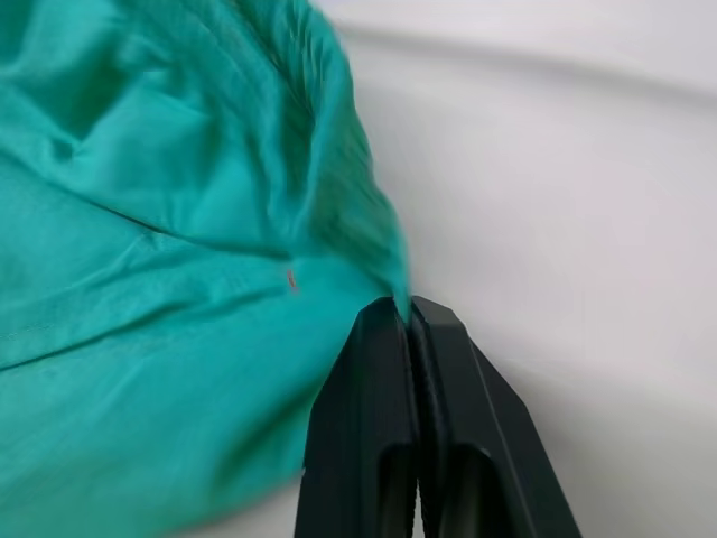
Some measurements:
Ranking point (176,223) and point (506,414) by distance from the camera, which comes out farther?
Point (176,223) is further away.
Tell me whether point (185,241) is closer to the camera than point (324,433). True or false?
false
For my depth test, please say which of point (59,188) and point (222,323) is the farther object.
It would be point (59,188).
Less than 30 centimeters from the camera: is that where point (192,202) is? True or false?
true
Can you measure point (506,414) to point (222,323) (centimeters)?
I get 7.3 centimeters.
